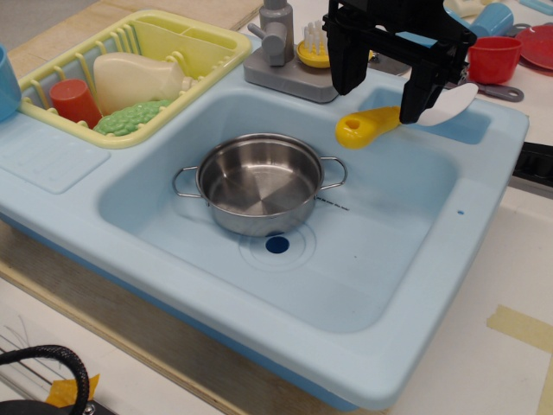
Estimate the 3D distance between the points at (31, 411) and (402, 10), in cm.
28.7
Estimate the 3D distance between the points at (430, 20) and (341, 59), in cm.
6.3
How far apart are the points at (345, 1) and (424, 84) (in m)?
0.07
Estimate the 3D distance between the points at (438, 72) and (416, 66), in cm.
1.3
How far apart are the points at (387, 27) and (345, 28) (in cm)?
3.6
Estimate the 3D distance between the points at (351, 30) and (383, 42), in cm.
2.3
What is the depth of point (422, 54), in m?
0.32
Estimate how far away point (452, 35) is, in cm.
29.5
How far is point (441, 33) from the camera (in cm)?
29.7
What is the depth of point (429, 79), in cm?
30.9
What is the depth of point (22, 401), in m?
0.26
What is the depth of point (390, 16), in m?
0.30
